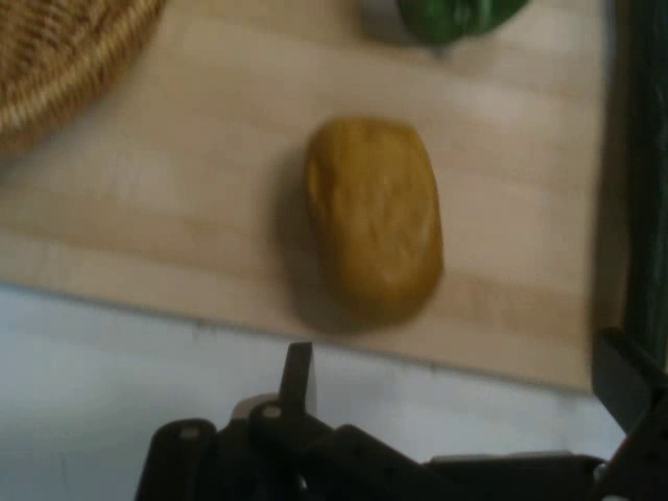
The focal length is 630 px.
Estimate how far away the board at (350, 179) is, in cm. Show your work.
True size: about 27.9 cm
Edges: (24, 160), (596, 195)
Size in the image = sqrt((596 - 24)^2 + (195 - 160)^2) = 573 px
Distance = focal length * true size / size in the image = 630 * 27.9 / 573 = 30.7 cm
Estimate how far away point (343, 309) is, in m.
0.301
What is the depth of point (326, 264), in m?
0.268
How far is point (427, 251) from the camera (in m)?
0.260
